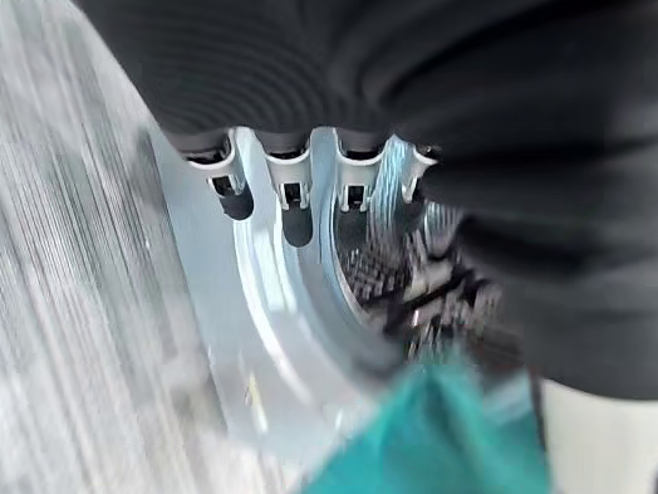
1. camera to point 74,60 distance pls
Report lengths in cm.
54.4 cm
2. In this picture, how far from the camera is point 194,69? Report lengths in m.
0.076 m
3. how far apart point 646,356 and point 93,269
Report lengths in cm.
59.3 cm
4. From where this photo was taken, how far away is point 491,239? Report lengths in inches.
2.9 in
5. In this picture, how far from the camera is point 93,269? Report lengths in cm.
52.9 cm
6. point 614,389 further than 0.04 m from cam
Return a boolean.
true
